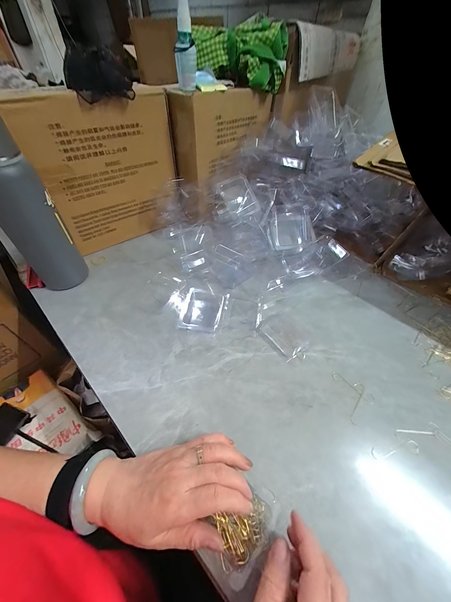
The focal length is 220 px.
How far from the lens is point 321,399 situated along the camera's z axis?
320 mm

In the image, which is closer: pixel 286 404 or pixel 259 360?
pixel 286 404

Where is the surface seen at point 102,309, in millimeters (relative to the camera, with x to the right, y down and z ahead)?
(-227, 17, 415)

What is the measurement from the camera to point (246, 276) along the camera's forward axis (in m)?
0.49

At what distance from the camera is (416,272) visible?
0.47 metres

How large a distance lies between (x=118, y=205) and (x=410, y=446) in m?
0.66

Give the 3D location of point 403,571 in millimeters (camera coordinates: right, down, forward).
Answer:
(174, 264, 218)

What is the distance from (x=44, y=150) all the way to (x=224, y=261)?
0.36 m

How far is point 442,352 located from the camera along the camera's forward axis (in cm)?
38.2

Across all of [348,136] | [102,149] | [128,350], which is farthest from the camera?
[348,136]

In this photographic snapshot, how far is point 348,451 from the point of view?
279 millimetres

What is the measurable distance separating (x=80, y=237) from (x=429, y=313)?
746mm

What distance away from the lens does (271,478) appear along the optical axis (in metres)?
0.26

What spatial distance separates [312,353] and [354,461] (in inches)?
5.78

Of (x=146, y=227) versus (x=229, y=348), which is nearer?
(x=229, y=348)

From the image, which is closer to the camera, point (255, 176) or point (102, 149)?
point (102, 149)

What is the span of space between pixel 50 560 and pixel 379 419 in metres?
0.38

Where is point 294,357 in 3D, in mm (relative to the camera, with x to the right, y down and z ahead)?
(112, 90, 360)

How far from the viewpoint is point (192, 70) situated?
0.43 meters

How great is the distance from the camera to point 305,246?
1.584 ft

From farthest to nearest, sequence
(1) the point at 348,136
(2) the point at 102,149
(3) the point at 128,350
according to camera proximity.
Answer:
(1) the point at 348,136
(2) the point at 102,149
(3) the point at 128,350

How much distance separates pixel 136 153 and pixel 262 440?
0.56 m

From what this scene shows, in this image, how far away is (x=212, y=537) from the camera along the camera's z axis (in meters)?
0.20
